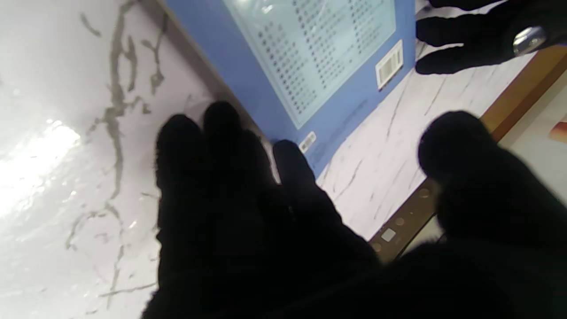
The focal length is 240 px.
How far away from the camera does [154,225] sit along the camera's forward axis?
0.437 feet

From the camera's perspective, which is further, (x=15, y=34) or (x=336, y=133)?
(x=336, y=133)

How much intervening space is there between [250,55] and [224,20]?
19 millimetres

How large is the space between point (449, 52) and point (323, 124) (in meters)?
0.12

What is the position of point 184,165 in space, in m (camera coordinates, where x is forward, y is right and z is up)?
(0.085, -0.032, -0.002)

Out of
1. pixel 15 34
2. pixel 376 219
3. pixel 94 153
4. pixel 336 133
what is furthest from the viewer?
pixel 376 219

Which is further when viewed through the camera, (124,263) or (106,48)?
(124,263)

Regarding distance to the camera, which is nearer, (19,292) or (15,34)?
(15,34)

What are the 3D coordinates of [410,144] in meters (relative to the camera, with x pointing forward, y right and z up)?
(0.312, 0.175, 0.019)

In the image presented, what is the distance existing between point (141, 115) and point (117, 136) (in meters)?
0.01

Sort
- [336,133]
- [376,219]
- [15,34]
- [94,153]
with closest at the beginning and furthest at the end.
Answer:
[15,34] < [94,153] < [336,133] < [376,219]

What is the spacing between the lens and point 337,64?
0.15 metres

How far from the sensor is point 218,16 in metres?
0.10

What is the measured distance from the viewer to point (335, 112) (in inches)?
6.93

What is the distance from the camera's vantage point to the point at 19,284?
102 mm

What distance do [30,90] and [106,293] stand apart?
0.365 ft

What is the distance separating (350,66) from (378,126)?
98 mm

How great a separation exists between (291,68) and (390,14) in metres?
0.09

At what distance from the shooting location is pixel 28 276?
103mm

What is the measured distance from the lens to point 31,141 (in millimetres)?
86

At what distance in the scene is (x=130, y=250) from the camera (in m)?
0.13

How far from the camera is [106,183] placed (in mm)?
108

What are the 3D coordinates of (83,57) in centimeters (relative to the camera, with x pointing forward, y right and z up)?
(8.6, -6.9, 3.7)
